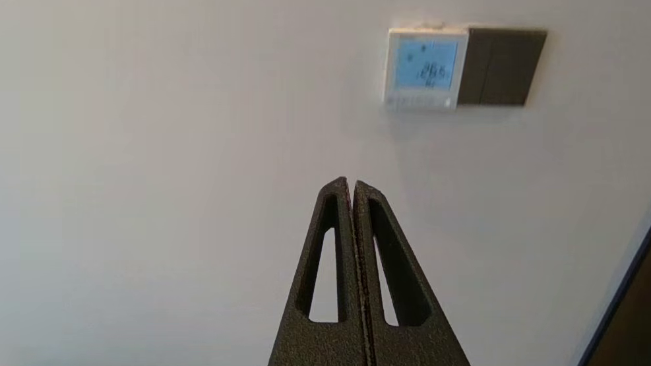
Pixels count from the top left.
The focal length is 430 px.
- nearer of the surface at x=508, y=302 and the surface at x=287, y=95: The surface at x=287, y=95.
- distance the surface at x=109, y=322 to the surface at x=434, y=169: 22.1 in.
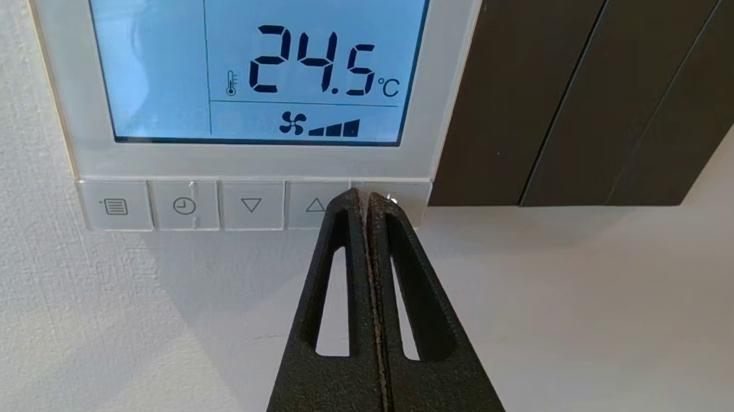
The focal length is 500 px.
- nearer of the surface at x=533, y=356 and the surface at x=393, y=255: The surface at x=393, y=255.
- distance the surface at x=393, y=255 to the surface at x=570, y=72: 2.4 in.
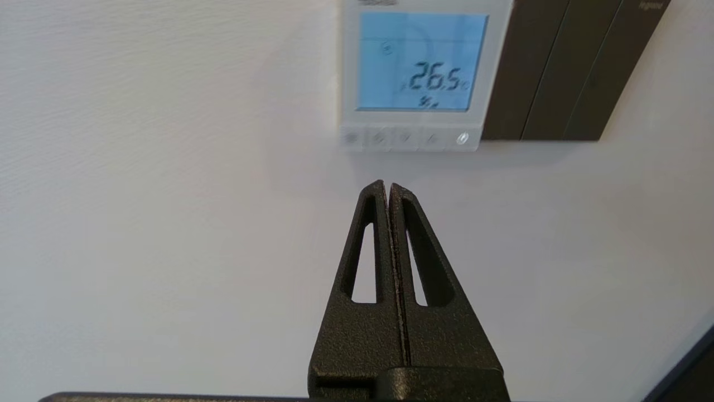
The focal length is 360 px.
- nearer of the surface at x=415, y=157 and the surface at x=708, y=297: The surface at x=415, y=157.
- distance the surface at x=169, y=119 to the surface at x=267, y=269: 5.1 in.
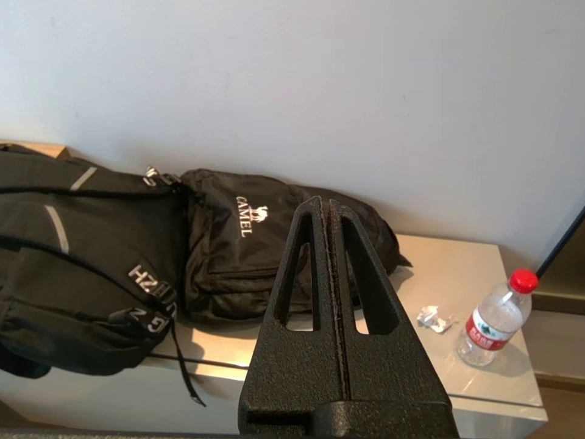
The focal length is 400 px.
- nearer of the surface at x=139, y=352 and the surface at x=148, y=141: The surface at x=139, y=352.
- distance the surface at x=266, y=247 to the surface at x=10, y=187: 15.1 in.
